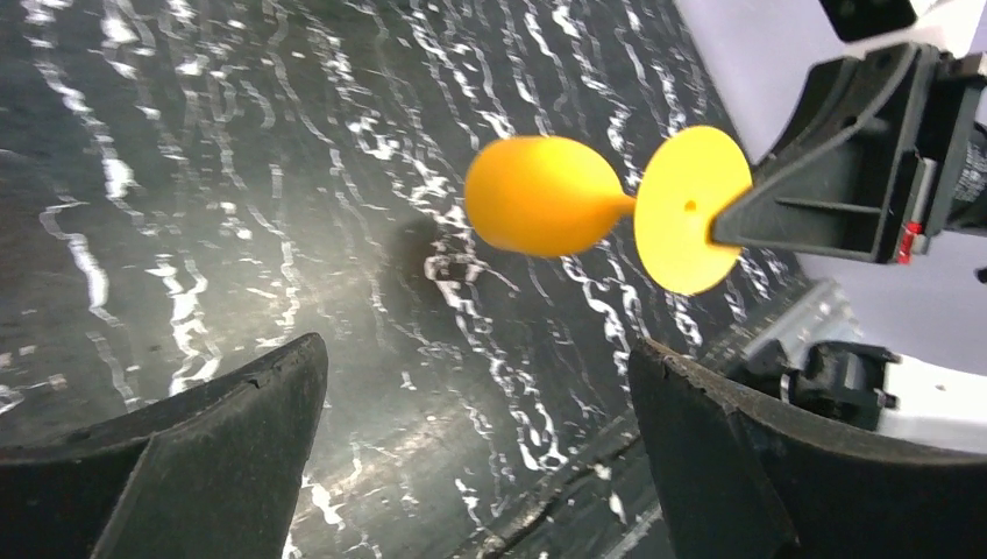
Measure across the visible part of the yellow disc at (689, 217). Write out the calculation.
Physical size ≈ 7.4 cm
Opposite edges: (678, 292), (704, 126)
Apparent size = √((704 - 678)² + (292 - 126)²) = 168 px
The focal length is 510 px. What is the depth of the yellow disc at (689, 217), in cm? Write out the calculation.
Depth = focal length × physical size / apparent size = 510 × 7.4 / 168 = 22.5 cm
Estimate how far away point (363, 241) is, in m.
0.405
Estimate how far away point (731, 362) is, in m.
0.592
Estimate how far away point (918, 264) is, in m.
0.649
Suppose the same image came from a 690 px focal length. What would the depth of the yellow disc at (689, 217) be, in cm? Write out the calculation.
Depth = focal length × physical size / apparent size = 690 × 7.4 / 168 = 30.4 cm
